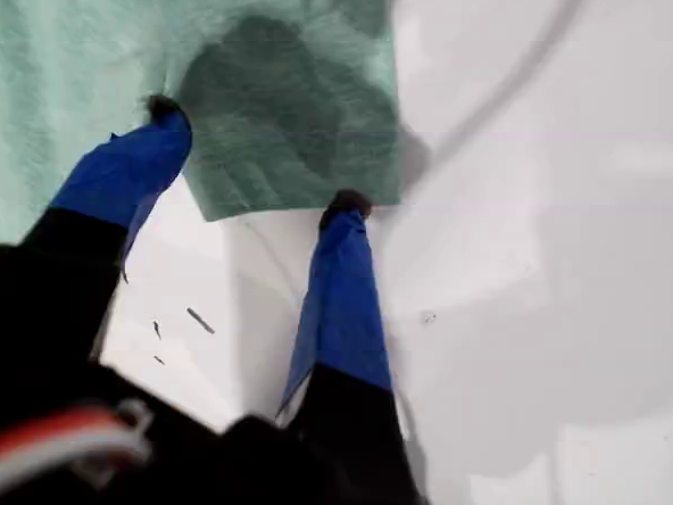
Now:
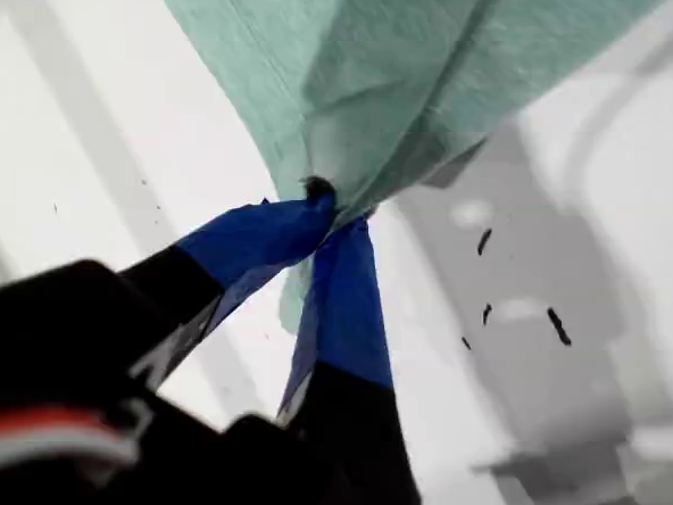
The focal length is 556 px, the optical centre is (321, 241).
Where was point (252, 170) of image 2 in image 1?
out of view
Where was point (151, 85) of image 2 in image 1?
out of view
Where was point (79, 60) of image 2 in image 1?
out of view
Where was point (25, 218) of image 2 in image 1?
out of view
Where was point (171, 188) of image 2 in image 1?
out of view
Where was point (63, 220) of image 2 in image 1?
out of view
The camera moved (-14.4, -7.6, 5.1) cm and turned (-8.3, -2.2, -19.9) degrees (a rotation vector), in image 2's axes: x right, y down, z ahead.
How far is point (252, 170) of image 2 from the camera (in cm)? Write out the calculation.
Match in image 1: out of view, so can't triangulate
Depth by eye ≈ 25.6 cm
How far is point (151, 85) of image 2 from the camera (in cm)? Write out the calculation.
Match in image 1: out of view, so can't triangulate
Depth by eye ≈ 25.9 cm
